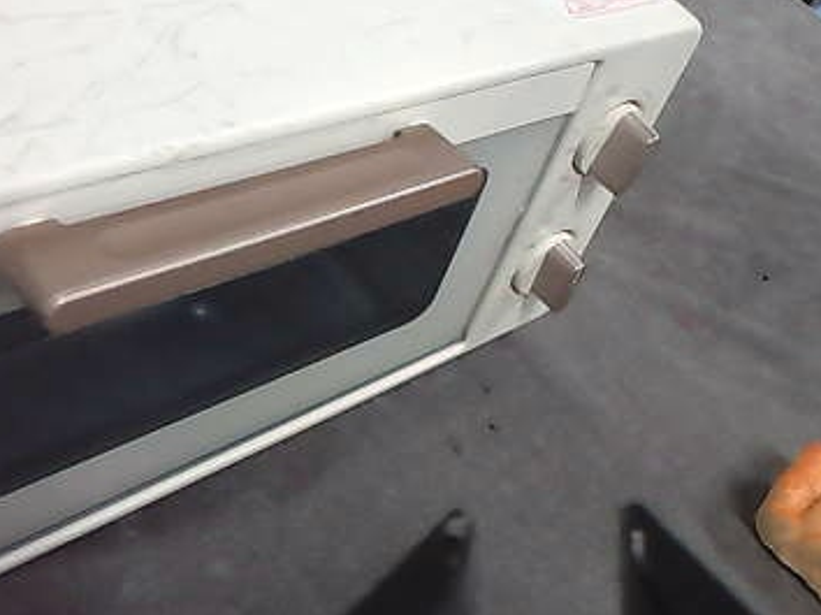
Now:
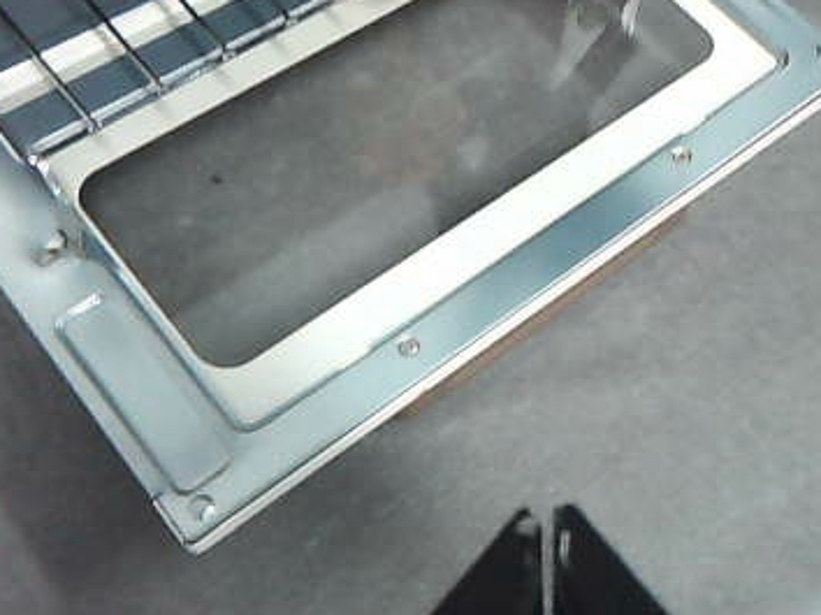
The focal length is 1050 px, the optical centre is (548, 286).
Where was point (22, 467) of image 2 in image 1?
out of view
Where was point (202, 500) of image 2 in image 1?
out of view
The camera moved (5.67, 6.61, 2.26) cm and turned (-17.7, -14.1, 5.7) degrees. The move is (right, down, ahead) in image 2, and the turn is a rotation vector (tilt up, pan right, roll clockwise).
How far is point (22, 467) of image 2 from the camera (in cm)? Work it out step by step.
In image 1: out of view, so can't triangulate
Depth ≈ 33.5 cm
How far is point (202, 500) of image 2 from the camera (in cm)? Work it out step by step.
In image 1: out of view, so can't triangulate
Depth ≈ 29.3 cm
